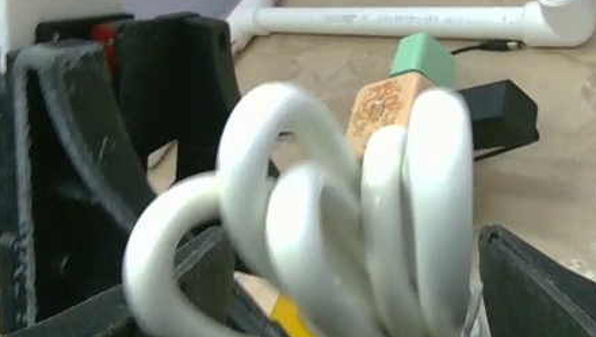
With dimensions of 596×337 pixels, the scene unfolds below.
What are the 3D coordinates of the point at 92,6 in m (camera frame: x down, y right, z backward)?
(-0.051, -0.064, -0.189)

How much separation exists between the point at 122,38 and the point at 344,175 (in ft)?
0.376

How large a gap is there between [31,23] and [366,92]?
23.6cm

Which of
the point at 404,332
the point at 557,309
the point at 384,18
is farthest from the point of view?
the point at 384,18

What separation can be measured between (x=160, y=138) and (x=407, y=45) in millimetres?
222

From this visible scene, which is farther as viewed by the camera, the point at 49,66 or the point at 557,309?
the point at 49,66

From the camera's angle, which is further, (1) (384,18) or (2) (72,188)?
(1) (384,18)

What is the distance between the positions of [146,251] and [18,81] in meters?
0.077

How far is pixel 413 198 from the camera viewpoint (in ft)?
0.330

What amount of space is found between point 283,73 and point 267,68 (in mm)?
30

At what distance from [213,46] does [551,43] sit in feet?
0.939

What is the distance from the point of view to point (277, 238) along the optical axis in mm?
92

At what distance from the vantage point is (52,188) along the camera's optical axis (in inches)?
6.32

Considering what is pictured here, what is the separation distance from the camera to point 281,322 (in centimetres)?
18.4

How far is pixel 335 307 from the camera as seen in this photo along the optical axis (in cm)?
9.7

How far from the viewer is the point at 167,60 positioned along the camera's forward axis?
219mm

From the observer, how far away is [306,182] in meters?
0.095

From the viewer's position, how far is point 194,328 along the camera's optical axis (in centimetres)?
9.6

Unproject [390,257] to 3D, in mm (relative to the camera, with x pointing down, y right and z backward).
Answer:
(16, 17, -104)

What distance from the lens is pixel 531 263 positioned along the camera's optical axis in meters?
0.112

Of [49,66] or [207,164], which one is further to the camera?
[207,164]

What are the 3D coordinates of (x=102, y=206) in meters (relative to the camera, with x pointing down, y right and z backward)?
(0.010, -0.050, -0.160)

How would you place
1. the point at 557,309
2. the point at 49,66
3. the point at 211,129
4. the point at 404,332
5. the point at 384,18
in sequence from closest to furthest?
the point at 557,309
the point at 404,332
the point at 49,66
the point at 211,129
the point at 384,18
